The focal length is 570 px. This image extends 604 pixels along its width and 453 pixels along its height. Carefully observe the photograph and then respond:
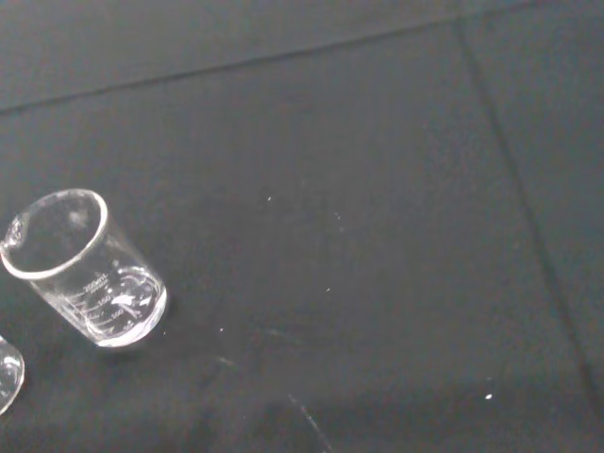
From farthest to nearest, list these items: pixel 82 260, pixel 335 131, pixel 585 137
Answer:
pixel 335 131 > pixel 585 137 > pixel 82 260

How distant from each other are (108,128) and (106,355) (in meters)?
0.252

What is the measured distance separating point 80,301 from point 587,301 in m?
0.310

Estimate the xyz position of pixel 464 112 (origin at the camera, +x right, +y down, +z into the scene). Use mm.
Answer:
(132, -95, 479)

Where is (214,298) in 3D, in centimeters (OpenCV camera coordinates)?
(-6.5, 5.2, 41.6)

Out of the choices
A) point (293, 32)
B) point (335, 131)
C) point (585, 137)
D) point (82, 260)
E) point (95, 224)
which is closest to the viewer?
point (82, 260)

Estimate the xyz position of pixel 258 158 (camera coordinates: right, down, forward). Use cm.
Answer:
(-4.0, -6.0, 49.8)

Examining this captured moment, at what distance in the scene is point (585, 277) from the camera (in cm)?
36.6

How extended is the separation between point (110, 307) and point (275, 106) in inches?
9.85

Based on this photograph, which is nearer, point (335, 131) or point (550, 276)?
point (550, 276)

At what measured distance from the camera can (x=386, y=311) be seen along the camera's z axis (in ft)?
1.247

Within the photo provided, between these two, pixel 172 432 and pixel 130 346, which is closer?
pixel 172 432

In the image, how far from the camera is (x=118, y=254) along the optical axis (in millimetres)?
368

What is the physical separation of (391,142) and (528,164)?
108 millimetres

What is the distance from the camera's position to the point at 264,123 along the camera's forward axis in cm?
52.4

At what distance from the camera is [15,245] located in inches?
14.39

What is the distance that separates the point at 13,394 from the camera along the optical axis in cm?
39.9

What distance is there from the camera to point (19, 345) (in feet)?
1.403

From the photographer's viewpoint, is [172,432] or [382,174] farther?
[382,174]

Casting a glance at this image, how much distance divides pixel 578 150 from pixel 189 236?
0.303m

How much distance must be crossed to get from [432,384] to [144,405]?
0.601 feet

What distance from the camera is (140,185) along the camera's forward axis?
1.664ft

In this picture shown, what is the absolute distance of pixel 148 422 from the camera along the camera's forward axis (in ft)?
1.206
